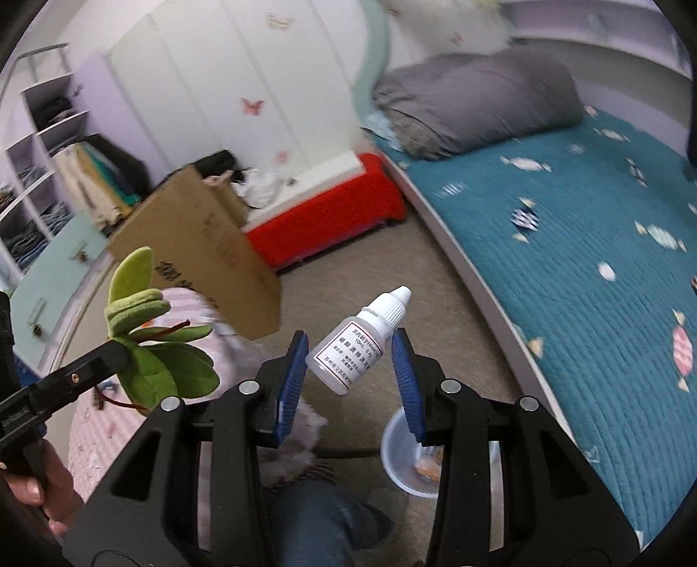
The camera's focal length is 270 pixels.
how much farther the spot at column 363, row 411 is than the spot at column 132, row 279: 27.6 in
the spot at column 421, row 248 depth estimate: 48.8 in
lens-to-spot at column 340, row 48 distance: 41.5 in
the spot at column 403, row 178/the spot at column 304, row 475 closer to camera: the spot at column 304, row 475
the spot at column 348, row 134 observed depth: 54.8 in
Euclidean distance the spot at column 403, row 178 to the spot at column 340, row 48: 33.1 in
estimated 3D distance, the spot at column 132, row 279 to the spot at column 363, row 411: 34.1 in
